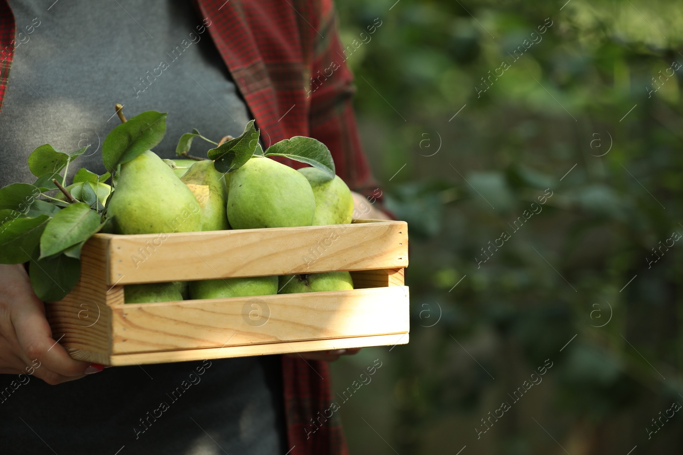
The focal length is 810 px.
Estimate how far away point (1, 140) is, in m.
0.787
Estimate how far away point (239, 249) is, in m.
0.673
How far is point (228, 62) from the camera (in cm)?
92.8
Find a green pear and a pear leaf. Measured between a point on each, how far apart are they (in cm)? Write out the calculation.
Green pear: at (152, 199), depth ≈ 67.5 cm
Pear leaf: at (305, 153), depth ≈ 78.0 cm
Offset across the image ≈ 13.1 cm
Depth offset = 78.0 - 67.5 = 10.5 cm
Total distance = sqrt(offset across the image^2 + depth offset^2) = sqrt(13.1^2 + 10.5^2) = 16.8 cm
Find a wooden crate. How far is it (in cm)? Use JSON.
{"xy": [237, 316], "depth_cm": 67.5}
